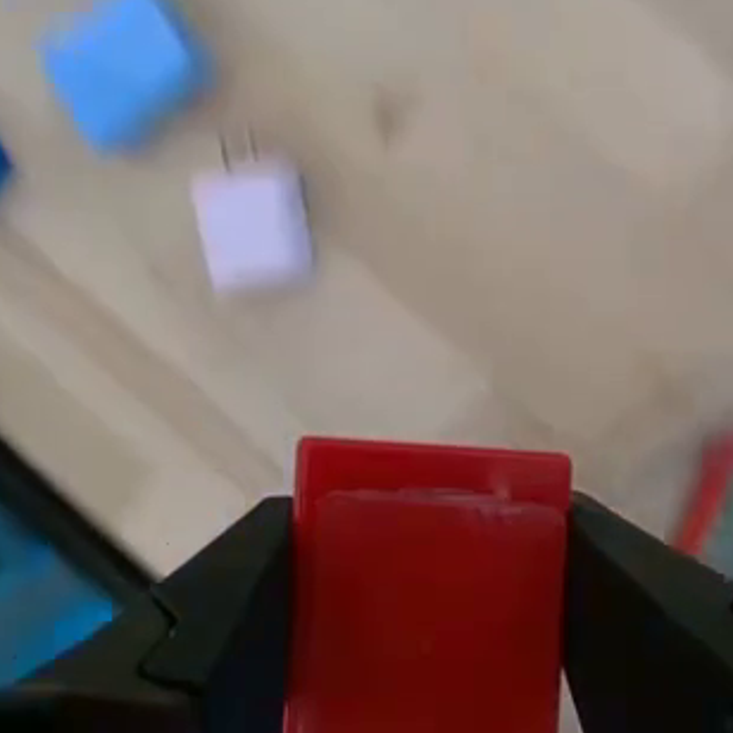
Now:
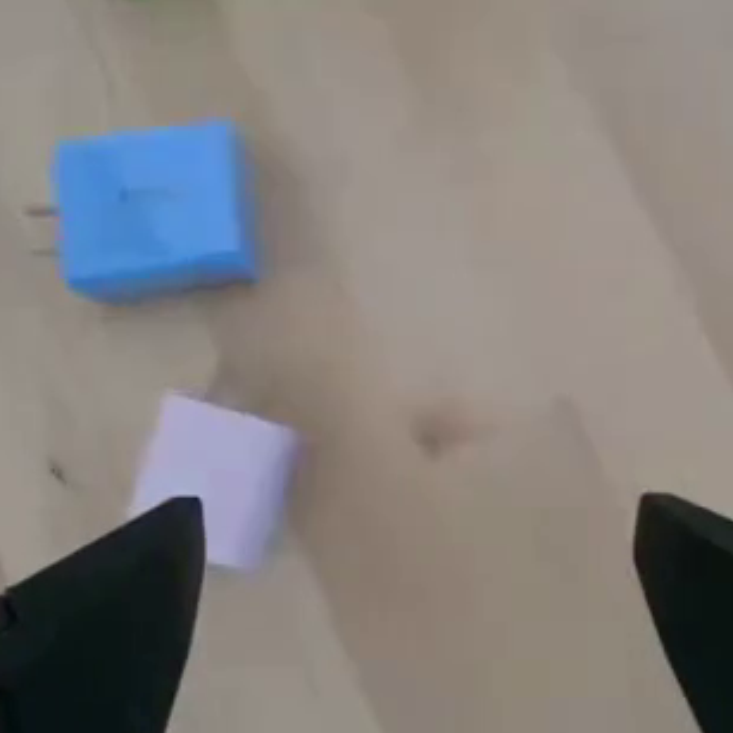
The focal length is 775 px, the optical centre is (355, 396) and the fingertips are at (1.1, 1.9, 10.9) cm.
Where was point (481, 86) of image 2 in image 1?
out of view
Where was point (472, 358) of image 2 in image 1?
[387, 46]
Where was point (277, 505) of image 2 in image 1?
[302, 229]
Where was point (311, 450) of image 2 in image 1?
[306, 176]
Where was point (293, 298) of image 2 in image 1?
[253, 81]
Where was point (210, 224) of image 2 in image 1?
[161, 55]
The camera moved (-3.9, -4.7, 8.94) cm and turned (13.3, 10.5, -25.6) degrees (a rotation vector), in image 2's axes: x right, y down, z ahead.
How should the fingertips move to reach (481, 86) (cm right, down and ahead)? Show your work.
Same point in image 1: out of view, so can't triangulate
Depth ≈ 24.9 cm
Right of the camera = (x - centre x) × depth / focal length = (481 - 355) × 24.9 / 775 = 4.0 cm
Down from the camera = (y - centre y) × depth / focal length = (86 - 396) × 24.9 / 775 = -10.0 cm
Offset = (right, down, depth) - fingertips = (4.0, -10.0, 24.9) - (1.1, 1.9, 10.9) = (2.9, -11.9, 14.0) cm
Is that point where the fingertips would close? no
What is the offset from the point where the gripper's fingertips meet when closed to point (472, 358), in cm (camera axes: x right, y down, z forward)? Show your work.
Same point in image 1: (387, 46)
Lens distortion: small
With the camera's turn undone = (387, 46) rotated by (-13.3, -10.5, 25.6) degrees = (351, 255)
Shift in x = 351 - 472 = -121 px
Pixels from centre = 351 - 355 = -4 px
Depth = (focal length × move right - pixels from centre × move ahead) / shift = (775 × (-3.9) - (-4) × 8.94) / (-121) = (-3022.5 - (-35.76)) / (-121) = -2986.74 / (-121) = 24.7 cm
Right of the camera = (x - centre x) × depth / focal length = (472 - 355) × 24.7 / 775 = 3.7 cm
Down from the camera = (y - centre y) × depth / focal length = (358 - 396) × 24.7 / 775 = -1.2 cm
Offset = (right, down, depth) - fingertips = (3.7, -1.2, 24.7) - (1.1, 1.9, 10.9) = (2.6, -3.1, 13.8) cm
Is that point where the fingertips would close? no
